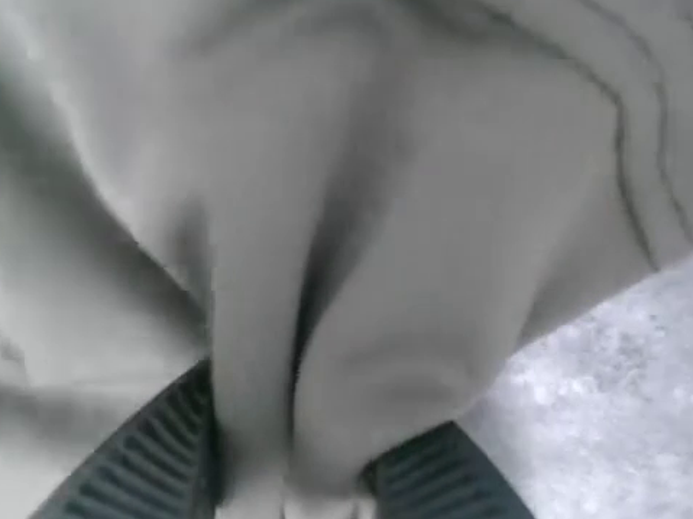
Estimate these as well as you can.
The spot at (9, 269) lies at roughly 0.136 m from the camera.
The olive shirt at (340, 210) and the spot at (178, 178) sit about 0.032 m from each other.
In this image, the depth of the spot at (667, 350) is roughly 0.141 m.
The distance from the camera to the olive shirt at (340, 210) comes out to 0.124 m.
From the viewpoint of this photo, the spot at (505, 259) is 0.123 m away.
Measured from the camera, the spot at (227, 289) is 0.127 m away.
